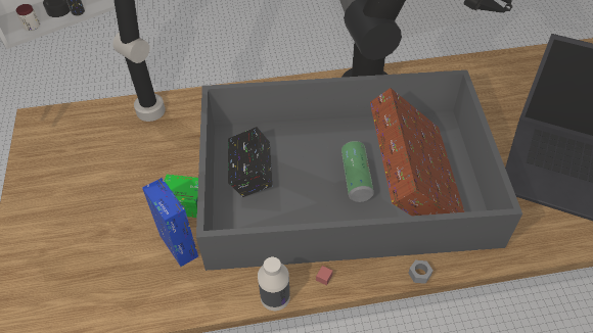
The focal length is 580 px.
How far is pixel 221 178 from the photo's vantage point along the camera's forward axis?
1.278 m

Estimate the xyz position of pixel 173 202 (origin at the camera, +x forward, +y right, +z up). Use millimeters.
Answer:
(1038, -219, -65)

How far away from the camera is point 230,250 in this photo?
108.5 cm

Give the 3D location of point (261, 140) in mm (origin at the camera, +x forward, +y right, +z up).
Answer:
(1254, -76, 56)

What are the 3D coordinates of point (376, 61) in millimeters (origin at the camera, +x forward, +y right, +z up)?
(1329, 184, 240)

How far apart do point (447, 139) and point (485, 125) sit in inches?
5.60

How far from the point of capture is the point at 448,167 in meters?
1.225

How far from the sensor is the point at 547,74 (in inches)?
50.97

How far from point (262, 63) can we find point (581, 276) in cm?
146.8

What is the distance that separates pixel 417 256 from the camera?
1.145 meters

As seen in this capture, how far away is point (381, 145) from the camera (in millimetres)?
1150

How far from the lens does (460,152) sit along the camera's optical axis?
1.313 metres

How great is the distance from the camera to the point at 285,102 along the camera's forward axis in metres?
1.337

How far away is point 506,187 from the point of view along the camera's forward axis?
1.102 m
